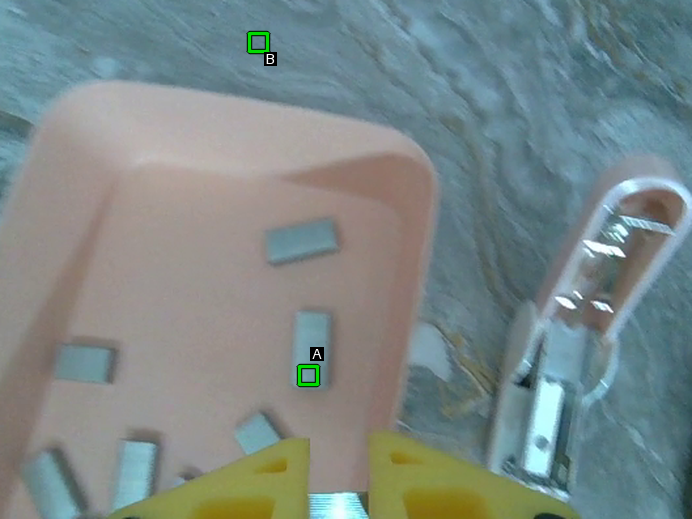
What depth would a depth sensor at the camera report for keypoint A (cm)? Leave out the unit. 17.7
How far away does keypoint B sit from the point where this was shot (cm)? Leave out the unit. 21.9
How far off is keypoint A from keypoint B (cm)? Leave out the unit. 14.2
